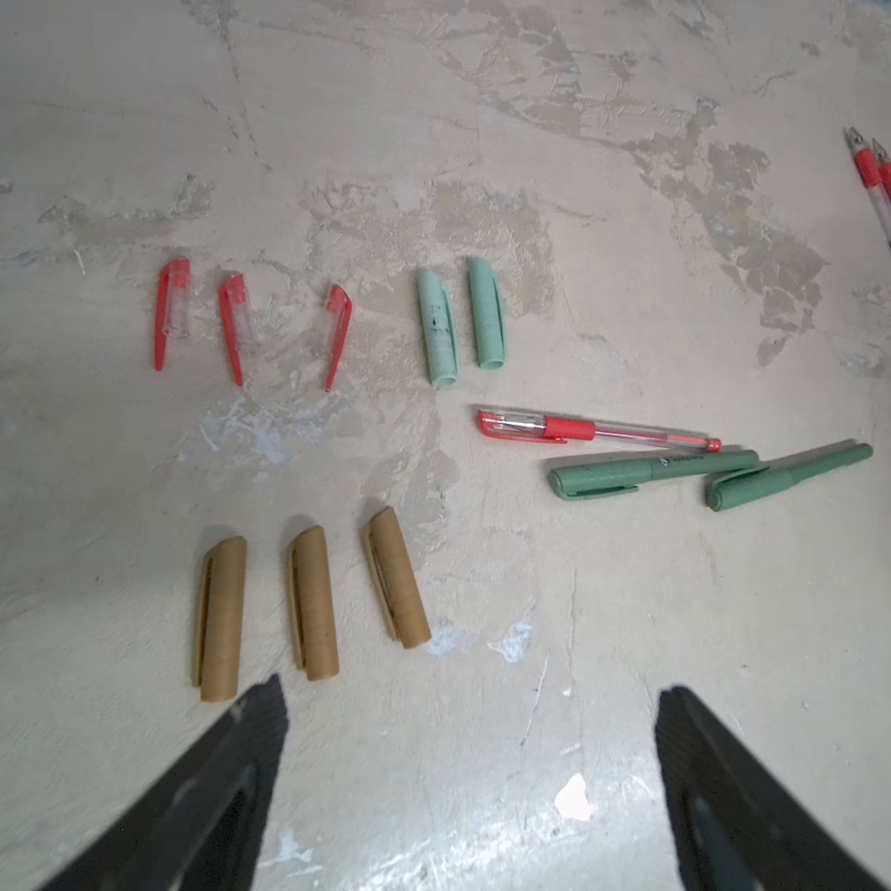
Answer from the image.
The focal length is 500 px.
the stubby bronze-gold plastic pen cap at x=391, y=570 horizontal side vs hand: left
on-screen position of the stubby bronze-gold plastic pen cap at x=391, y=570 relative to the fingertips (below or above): above
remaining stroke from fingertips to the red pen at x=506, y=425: 0.171 m
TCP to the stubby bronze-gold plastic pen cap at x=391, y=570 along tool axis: 0.112 m
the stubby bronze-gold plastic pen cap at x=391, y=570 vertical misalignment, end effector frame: down by 0.064 m
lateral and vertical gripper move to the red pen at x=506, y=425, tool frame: right by 0.021 m, down by 0.026 m
